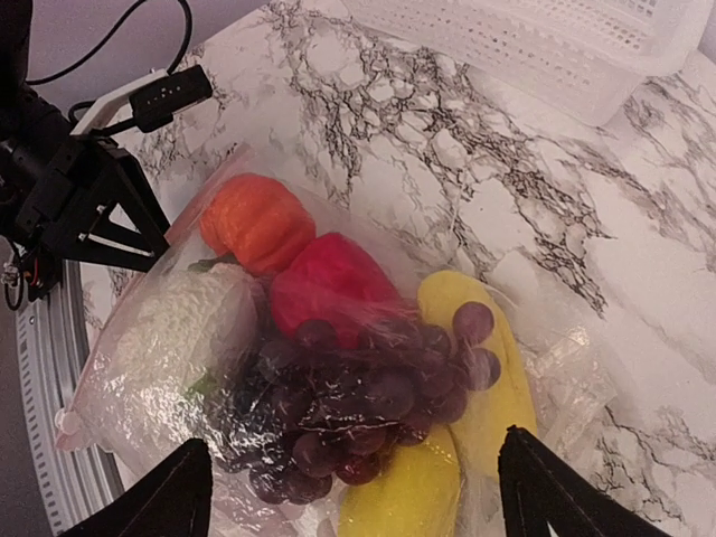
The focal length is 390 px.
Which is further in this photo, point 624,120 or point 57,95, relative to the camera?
point 57,95

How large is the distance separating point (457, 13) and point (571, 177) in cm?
14.4

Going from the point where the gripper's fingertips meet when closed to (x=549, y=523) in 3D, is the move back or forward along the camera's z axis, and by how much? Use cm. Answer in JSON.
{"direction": "back", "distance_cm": 2.7}

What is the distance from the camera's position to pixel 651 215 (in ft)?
0.711

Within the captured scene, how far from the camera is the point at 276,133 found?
1.107 ft

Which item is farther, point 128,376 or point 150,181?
point 150,181

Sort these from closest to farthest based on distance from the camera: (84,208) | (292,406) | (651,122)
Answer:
(292,406), (84,208), (651,122)

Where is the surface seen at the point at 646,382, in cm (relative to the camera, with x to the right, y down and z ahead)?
(18.5, 7.3, 18.3)

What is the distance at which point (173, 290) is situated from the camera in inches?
6.71

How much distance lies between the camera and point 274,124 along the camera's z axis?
1.125 feet

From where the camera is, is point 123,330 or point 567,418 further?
point 567,418

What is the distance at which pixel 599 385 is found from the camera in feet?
0.633

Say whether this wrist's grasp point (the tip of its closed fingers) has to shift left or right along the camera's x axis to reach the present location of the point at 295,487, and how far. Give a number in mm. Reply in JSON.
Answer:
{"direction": "left", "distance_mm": 24}

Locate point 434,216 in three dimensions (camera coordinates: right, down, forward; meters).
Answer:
(0.060, -0.034, 0.264)

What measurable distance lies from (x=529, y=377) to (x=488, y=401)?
2.22 inches

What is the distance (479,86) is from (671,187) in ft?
0.596

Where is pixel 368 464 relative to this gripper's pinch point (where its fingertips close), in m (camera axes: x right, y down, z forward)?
(0.008, 0.035, 0.059)

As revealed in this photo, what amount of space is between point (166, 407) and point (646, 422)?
0.876 feet

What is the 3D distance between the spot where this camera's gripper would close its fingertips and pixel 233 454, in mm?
79

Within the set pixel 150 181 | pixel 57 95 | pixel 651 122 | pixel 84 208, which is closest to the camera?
pixel 84 208

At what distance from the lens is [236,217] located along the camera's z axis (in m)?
0.212

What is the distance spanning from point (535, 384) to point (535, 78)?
0.713ft

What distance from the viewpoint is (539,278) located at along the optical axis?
22.8 centimetres

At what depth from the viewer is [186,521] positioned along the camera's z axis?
76mm

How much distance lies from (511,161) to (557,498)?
9.80 inches

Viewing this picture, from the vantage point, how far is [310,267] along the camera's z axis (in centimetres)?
19.5

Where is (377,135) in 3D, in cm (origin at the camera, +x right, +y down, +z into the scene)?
(2.4, -10.6, 30.4)
